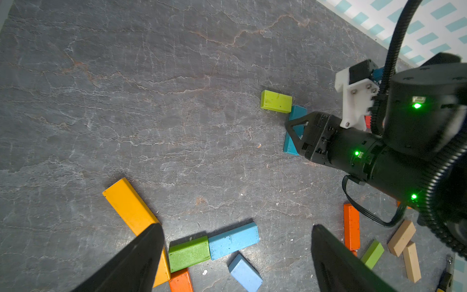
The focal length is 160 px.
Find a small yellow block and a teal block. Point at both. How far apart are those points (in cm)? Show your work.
Small yellow block: pixel (276, 101), depth ≈ 30.6 cm
Teal block: pixel (299, 112), depth ≈ 31.8 cm
Offset across the image ≈ 5.0 cm
Depth offset = 31.8 − 30.6 = 1.2 cm
Distance = √(offset across the image² + depth offset²) = √(5.0² + 1.2²) = 5.1 cm
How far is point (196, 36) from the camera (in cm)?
28.1
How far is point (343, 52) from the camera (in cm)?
38.2
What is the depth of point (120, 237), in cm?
23.9
